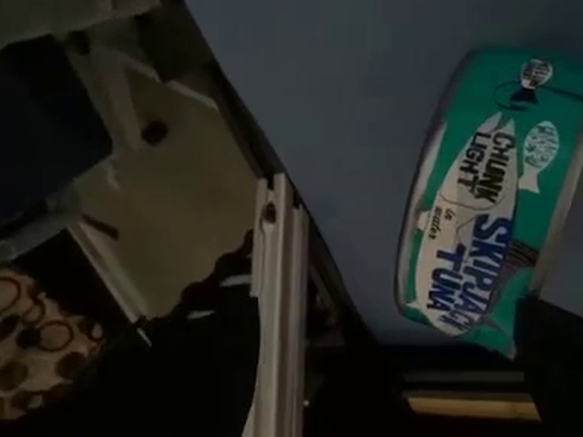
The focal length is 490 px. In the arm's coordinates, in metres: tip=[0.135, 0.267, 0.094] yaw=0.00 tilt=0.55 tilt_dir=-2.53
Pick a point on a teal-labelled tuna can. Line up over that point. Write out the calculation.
Teal-labelled tuna can: pixel (488, 201)
Going straight down, the gripper lands at: (495, 133)
Gap right in the picture ≈ 0.010 m
Gap up in the picture ≈ 0.013 m (as if seen from straight overhead; perspective puts the point's pixel below the landing spot)
Picture right, in the arm's axes = (cos(yaw), sin(yaw)) = (cos(0.00), sin(0.00)) = (1.000, 0.000)
Picture up, in the arm's axes = (-sin(yaw), cos(yaw)) = (0.000, 1.000)
Move = gap right × picture right + gap up × picture up = 0.010 × (1.000, 0.000) + 0.013 × (0.000, 1.000) = (0.010, 0.013) m
New position = tip + move = (0.135, 0.267) + (0.010, 0.013) = (0.145, 0.280) m
Length of the move = √(0.010² + 0.013²) = 0.016 m
Already lined up (within 0.02 m)? 0.016 < 0.02, so yes
